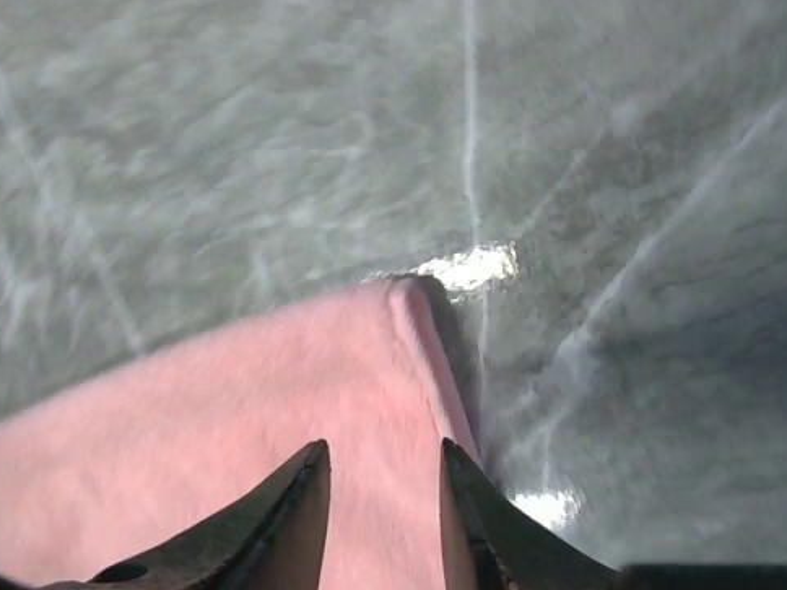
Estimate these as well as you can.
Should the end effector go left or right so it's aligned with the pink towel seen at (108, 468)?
I'd say left.

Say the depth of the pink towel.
25.7 centimetres, roughly.

